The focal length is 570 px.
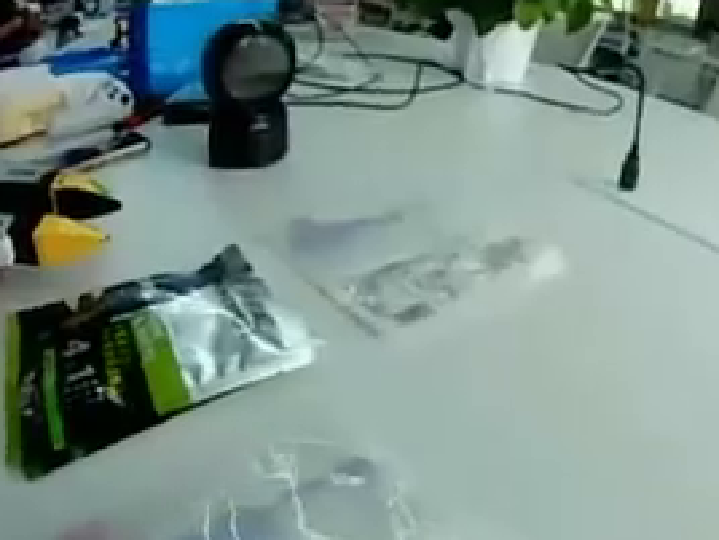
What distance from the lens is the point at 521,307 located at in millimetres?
316

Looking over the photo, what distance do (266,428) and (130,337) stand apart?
95 mm

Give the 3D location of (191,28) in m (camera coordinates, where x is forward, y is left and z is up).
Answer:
(0.772, 0.271, 0.349)

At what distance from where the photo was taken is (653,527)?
17.7 cm

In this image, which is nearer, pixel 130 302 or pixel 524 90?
pixel 130 302

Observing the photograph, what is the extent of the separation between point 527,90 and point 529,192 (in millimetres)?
511

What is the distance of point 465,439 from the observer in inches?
8.97

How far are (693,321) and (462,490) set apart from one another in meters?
0.195

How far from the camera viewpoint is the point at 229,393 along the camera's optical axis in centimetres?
25.6

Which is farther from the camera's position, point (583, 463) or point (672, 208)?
point (672, 208)

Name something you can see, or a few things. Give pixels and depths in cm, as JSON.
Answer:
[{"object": "black scanner", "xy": [248, 87], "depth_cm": 49.9}, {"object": "gooseneck microphone", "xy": [629, 170], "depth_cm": 48.0}, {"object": "blue box", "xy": [189, 41], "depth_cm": 77.9}]

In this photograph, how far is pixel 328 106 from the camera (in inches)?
29.53

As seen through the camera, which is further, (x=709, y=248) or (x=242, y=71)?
(x=242, y=71)

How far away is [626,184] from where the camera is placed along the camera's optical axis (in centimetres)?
48.6

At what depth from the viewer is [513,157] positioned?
1.856 feet

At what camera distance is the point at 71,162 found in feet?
1.765

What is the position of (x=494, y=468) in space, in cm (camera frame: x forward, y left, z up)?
(21.2, -5.1, -7.9)

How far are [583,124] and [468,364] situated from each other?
56.4 centimetres
